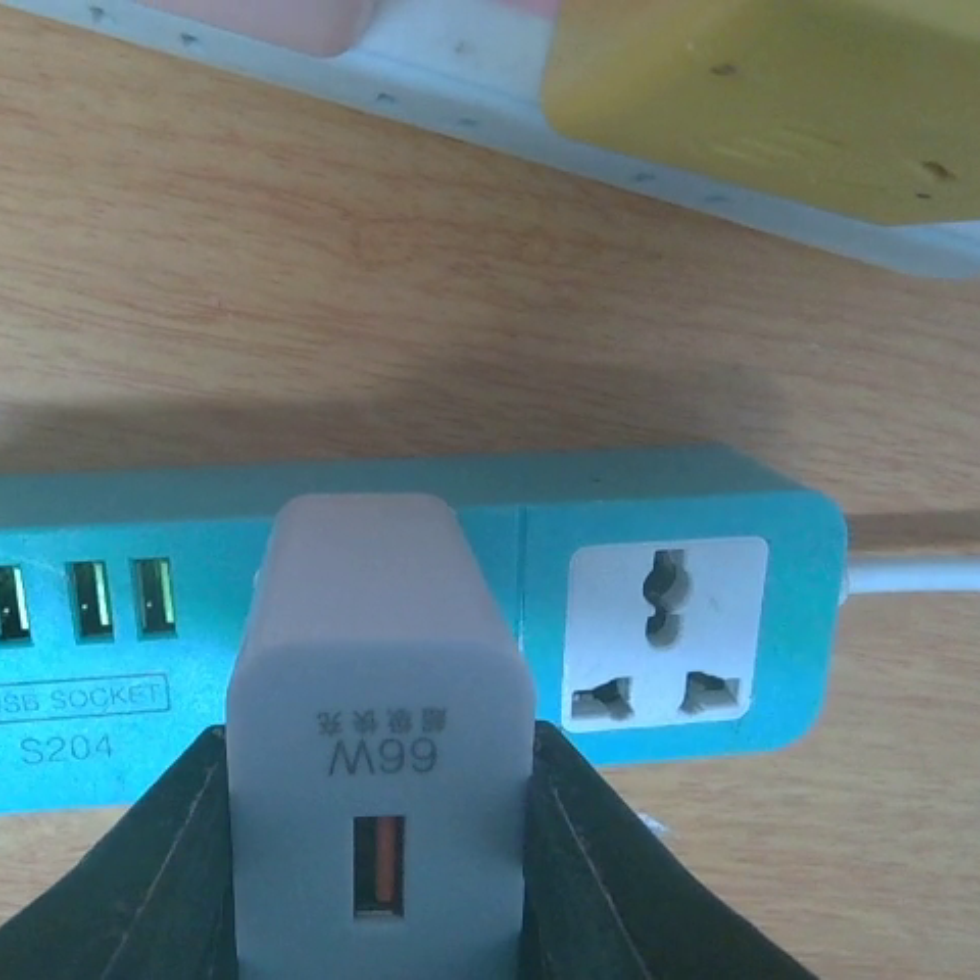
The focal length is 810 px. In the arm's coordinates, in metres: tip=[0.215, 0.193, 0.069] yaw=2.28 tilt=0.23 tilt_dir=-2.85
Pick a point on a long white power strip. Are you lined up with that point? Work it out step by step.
Long white power strip: pixel (448, 66)
Spot straight below the gripper: (381, 768)
Gap right in the picture ≈ 0.012 m
Gap up in the picture ≈ 0.085 m
Picture right, in the arm's axes = (cos(yaw), sin(yaw)) = (cos(2.28), sin(2.28)) = (-0.651, 0.759)
Picture up, in the arm's axes = (-sin(yaw), cos(yaw)) = (-0.759, -0.651)
Move = gap right × picture right + gap up × picture up = 0.012 × (-0.651, 0.759) + 0.085 × (-0.759, -0.651) = (-0.072, -0.046) m
Target = tip + move = (0.215, 0.193) + (-0.072, -0.046) = (0.143, 0.147) m
Length of the move = √((-0.072)² + (-0.046)²) = 0.085 m
Lined up (within 0.02 m)? 0.085 ≥ 0.02, so no
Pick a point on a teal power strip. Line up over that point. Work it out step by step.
Teal power strip: pixel (43, 623)
Spot straight below the gripper: (381, 768)
Gap right in the picture ≈ -0.047 m
Gap up in the picture ≈ 0.006 m
Picture right, in the arm's axes = (cos(yaw), sin(yaw)) = (cos(2.28), sin(2.28)) = (-0.651, 0.759)
Picture up, in the arm's axes = (-sin(yaw), cos(yaw)) = (-0.759, -0.651)
Move = gap right × picture right + gap up × picture up = -0.047 × (-0.651, 0.759) + 0.006 × (-0.759, -0.651) = (0.026, -0.040) m
Target = tip + move = (0.215, 0.193) + (0.026, -0.040) = (0.241, 0.153) m
Length of the move = √(0.026² + (-0.040)²) = 0.048 m
Lined up to begin with (within 0.02 m)? 0.048 ≥ 0.02, so no
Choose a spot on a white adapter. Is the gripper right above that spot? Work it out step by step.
White adapter: pixel (378, 695)
Spot straight below the gripper: (381, 768)
Gap right in the picture ≈ -0.002 m
Gap up in the picture ≈ 0.020 m
Picture right, in the arm's axes = (cos(yaw), sin(yaw)) = (cos(2.28), sin(2.28)) = (-0.651, 0.759)
Picture up, in the arm's axes = (-sin(yaw), cos(yaw)) = (-0.759, -0.651)
Move = gap right × picture right + gap up × picture up = -0.002 × (-0.651, 0.759) + 0.020 × (-0.759, -0.651) = (-0.014, -0.015) m
Target = tip + move = (0.215, 0.193) + (-0.014, -0.015) = (0.201, 0.178) m
Length of the move = √((-0.014)² + (-0.015)²) = 0.021 m
Lined up (within 0.02 m)? 0.021 ≥ 0.02, so no
